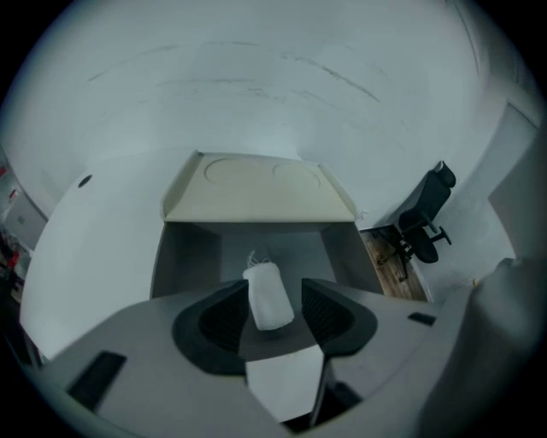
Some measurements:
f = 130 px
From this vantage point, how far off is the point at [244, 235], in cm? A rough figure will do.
17 cm
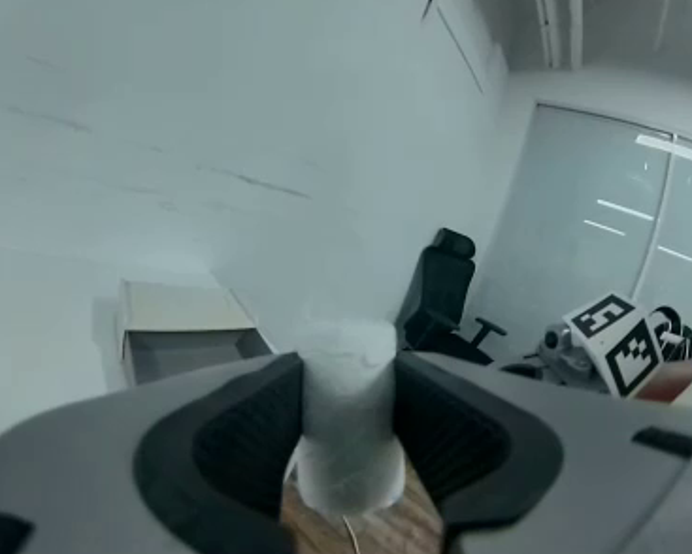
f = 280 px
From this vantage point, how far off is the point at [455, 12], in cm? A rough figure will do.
96 cm
